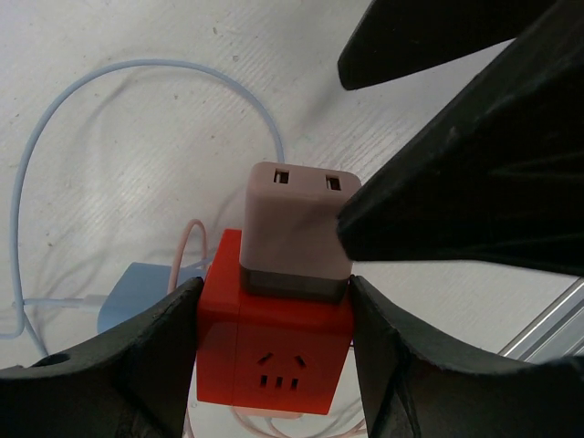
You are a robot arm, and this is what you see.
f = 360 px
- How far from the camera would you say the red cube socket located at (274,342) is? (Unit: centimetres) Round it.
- 13 centimeters
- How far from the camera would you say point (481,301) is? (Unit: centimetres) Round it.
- 27 centimeters
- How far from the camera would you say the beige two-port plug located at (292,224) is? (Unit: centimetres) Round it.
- 12 centimeters
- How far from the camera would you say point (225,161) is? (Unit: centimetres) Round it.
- 22 centimeters
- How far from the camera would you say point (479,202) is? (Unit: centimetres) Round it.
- 6 centimeters
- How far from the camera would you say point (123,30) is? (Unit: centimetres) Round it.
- 20 centimeters
